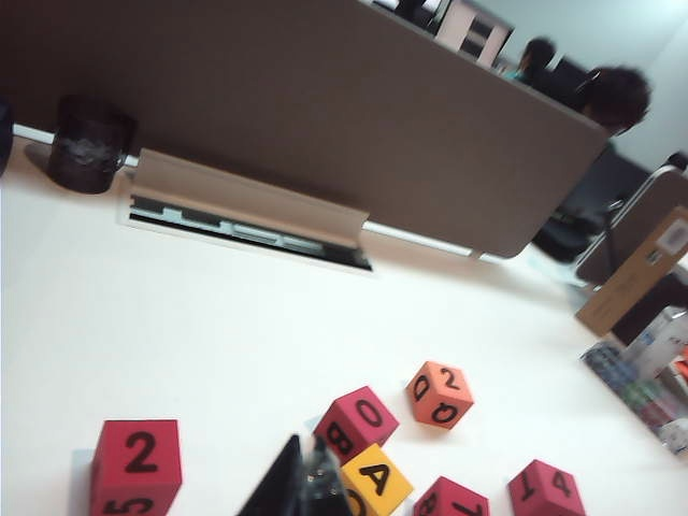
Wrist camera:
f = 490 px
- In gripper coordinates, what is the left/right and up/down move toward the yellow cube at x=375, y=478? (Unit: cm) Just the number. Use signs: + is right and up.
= [2.6, -28.0]
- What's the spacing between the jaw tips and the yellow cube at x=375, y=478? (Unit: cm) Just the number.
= 34.8
